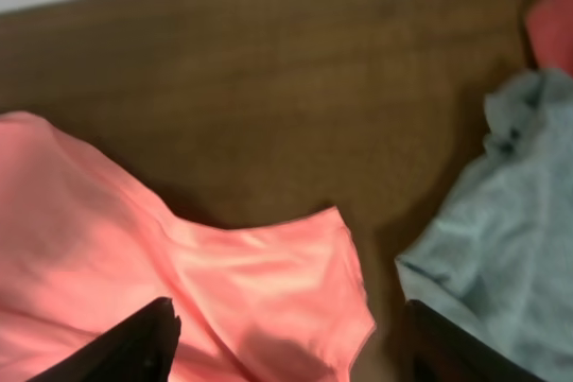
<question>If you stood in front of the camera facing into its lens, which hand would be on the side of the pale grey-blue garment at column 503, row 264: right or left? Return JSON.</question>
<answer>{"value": "left"}</answer>
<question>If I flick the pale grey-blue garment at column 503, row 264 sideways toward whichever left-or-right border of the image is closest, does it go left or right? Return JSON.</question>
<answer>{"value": "right"}</answer>
